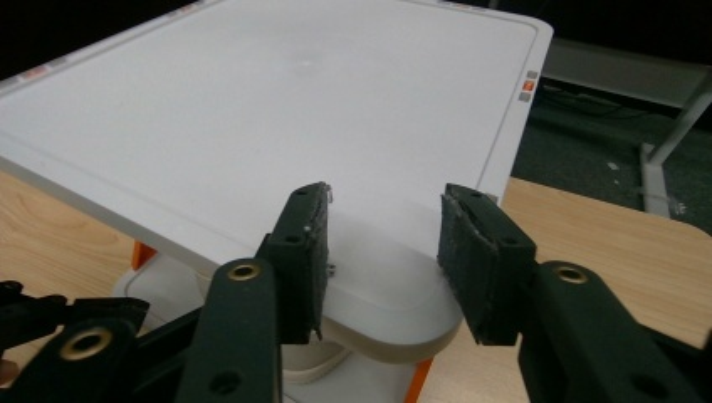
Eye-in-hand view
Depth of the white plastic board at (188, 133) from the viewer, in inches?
about 6.3in
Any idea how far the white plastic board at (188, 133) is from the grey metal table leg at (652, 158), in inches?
about 65.4in
